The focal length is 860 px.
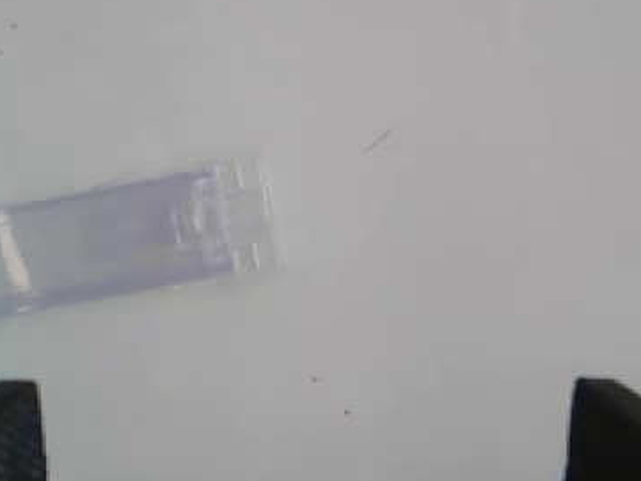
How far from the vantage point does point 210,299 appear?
27.5 centimetres

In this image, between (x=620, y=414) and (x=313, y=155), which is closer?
(x=620, y=414)

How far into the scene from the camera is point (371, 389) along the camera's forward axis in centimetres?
27.6

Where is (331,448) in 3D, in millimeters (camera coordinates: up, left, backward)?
(-67, -3, -278)

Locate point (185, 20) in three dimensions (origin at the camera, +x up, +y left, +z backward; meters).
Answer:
(0.067, 0.041, -0.267)

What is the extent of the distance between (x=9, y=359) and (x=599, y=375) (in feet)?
0.617

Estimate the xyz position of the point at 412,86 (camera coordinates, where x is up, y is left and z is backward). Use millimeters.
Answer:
(47, -28, -267)

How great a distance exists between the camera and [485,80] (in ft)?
0.875

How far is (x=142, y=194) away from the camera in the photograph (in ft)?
0.893

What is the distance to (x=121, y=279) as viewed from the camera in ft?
0.901

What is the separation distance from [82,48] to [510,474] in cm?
19.0

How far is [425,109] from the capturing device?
0.879 ft

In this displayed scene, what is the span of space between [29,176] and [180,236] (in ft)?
0.167

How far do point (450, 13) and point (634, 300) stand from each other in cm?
10.6

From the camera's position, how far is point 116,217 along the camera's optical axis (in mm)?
273

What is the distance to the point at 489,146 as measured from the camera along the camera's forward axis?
0.881 feet

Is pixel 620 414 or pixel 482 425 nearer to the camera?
pixel 620 414

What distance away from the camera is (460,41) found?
0.872ft

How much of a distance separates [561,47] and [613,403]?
0.588 ft

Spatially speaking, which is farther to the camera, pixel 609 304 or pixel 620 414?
pixel 609 304

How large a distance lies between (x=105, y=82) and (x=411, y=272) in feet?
0.368
